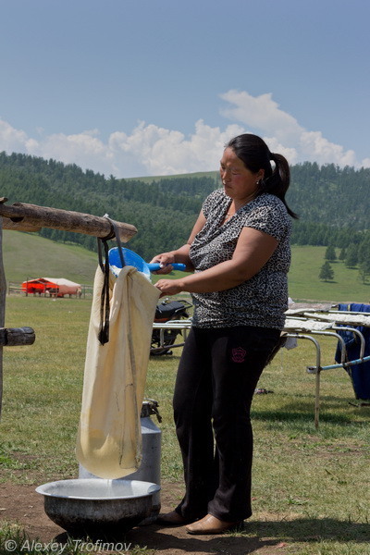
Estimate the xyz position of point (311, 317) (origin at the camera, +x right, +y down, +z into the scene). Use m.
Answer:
(1.34, 0.43, 8.59)

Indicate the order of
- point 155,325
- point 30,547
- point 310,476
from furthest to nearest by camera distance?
point 155,325, point 310,476, point 30,547

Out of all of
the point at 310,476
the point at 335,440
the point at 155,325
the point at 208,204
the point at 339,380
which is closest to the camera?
the point at 208,204

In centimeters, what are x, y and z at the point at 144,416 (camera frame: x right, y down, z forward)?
(-20, 71, 410)

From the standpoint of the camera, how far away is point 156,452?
4.09m

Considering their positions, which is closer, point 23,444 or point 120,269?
point 120,269

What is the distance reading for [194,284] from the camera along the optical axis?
11.8 ft

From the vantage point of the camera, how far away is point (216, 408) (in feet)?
12.4

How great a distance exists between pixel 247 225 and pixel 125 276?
1.99ft

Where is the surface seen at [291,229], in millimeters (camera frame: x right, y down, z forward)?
(503, -224, 3801)

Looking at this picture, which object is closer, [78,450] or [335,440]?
[78,450]

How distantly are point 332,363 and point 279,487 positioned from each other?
1073 cm

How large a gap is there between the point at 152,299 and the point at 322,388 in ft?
24.6

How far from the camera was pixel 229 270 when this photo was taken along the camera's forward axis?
3.61 metres

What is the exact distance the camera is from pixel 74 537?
3.60m

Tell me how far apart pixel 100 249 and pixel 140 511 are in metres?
1.21

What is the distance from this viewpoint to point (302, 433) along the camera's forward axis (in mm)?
6977

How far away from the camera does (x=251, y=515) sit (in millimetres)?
3908

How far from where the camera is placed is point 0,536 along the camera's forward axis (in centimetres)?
348

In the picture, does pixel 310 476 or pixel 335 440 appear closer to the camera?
pixel 310 476

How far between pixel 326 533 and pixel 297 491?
3.08 ft

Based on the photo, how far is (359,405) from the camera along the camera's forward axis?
8.81m

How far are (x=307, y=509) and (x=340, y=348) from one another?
4.62 m
